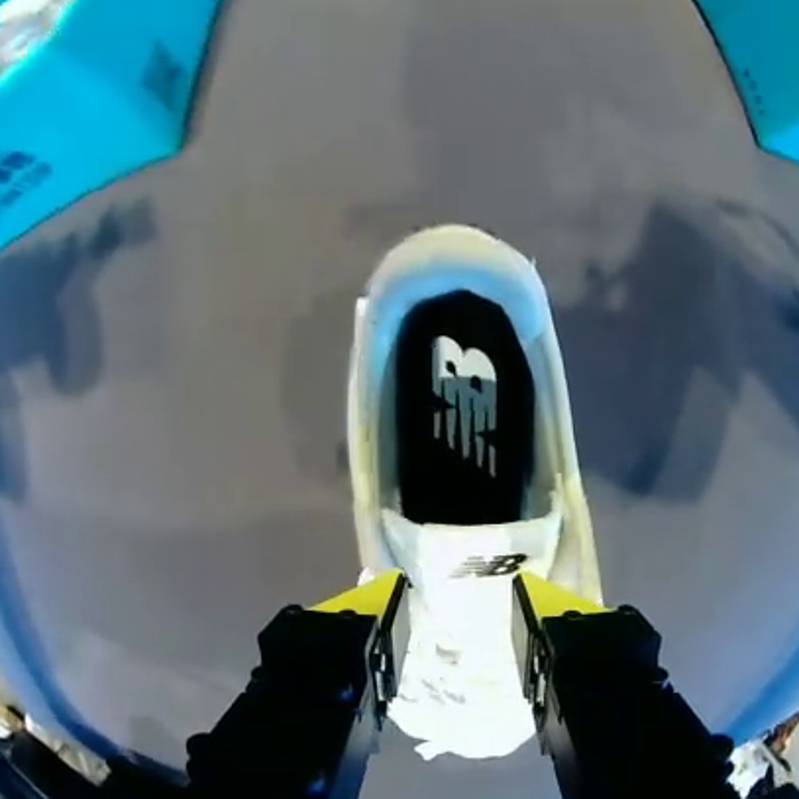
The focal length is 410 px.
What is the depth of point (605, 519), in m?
0.234
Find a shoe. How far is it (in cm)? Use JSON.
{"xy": [468, 489], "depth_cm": 18.2}
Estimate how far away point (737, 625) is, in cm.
26.4
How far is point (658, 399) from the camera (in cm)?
22.6
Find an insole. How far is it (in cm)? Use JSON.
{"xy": [464, 379], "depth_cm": 17.3}
